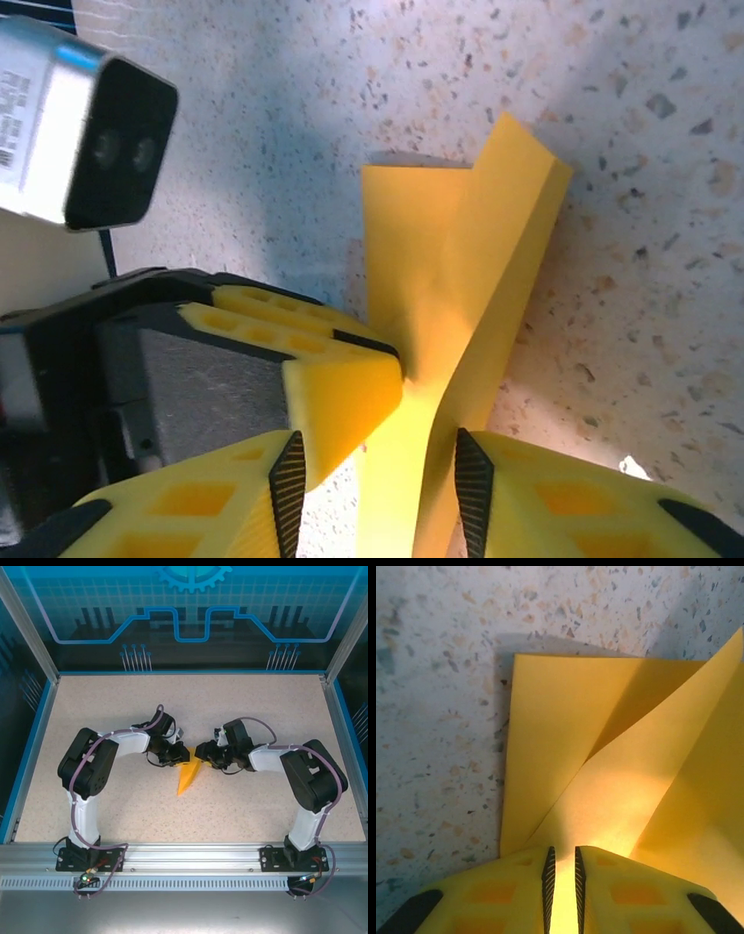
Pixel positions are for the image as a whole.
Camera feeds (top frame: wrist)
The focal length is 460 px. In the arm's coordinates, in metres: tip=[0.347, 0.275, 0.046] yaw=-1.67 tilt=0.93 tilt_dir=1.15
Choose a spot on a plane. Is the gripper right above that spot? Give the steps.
Plane: at (447, 267)
Where the gripper would land: (446, 422)
Offset right in the picture ≈ -0.012 m
Offset up in the picture ≈ 0.033 m
Picture right, in the arm's axes = (cos(yaw), sin(yaw)) = (cos(-1.67), sin(-1.67)) = (-0.099, -0.995)
Picture up, in the arm's axes = (-sin(yaw), cos(yaw)) = (0.995, -0.099)
Move = offset right * picture right + offset up * picture up = -0.012 * (-0.099, -0.995) + 0.033 * (0.995, -0.099) = (0.034, 0.009) m
New position = tip + move = (0.347, 0.275) + (0.034, 0.009) = (0.381, 0.284) m
Distance to move = sqrt(0.034^2 + 0.009^2) = 0.035 m
Lined up (within 0.02 m)? 0.035 >= 0.02, so no
